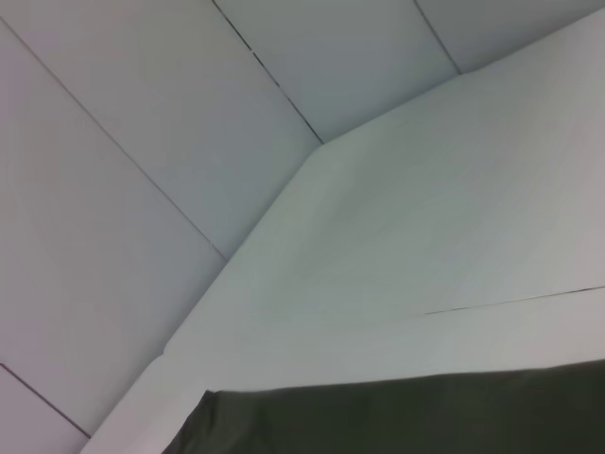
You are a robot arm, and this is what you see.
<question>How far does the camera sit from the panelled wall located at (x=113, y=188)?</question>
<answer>96.8 cm</answer>
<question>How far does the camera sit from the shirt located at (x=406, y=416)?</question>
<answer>44.8 cm</answer>
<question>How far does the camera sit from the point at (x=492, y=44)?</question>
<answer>93.0 cm</answer>
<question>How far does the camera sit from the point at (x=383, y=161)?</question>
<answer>92.9 cm</answer>
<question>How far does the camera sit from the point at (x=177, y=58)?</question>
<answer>107.4 cm</answer>
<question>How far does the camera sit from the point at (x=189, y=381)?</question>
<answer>78.2 cm</answer>
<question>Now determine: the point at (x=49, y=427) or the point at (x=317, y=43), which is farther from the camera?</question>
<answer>The point at (x=317, y=43)</answer>
